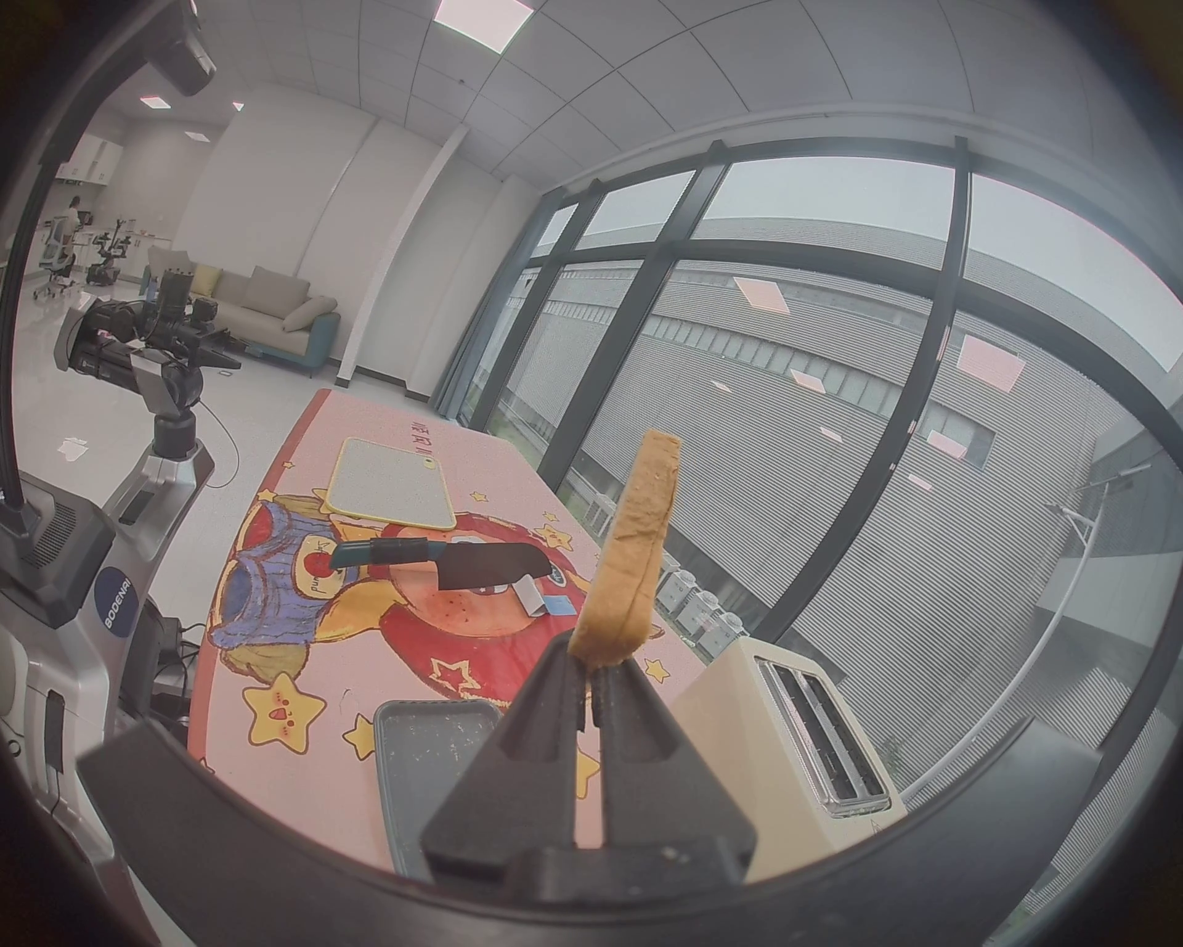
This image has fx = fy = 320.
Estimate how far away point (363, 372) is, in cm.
306.3
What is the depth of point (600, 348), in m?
1.81
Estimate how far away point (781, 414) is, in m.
1.10
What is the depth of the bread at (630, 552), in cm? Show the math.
Real size ≈ 1.5 cm
Edges: (605, 543), (661, 563)
Size in pixels = √((661 - 605)² + (563 - 543)²) = 59 px
Depth = focal length × real size / size in pixels = 320 × 1.5 / 59 = 8.1 cm
